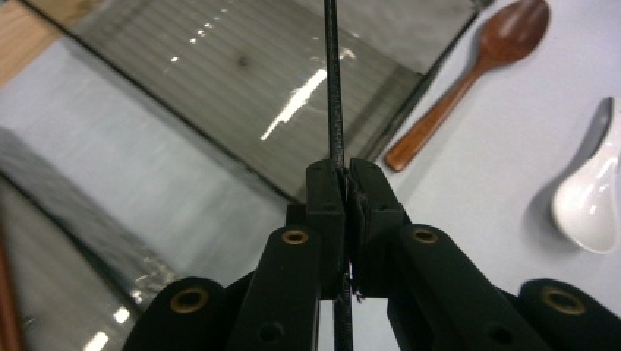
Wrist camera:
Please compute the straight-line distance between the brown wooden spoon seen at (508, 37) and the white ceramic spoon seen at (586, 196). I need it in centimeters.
Approximately 13.0 cm.
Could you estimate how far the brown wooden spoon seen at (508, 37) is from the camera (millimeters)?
Approximately 244 mm.
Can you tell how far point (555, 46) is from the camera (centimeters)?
Approximately 25.7 cm.
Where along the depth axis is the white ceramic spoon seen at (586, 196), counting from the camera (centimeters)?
Approximately 20.9 cm.
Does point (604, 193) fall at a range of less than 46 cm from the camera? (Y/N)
Y.
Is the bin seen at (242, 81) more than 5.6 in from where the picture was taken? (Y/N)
Y.
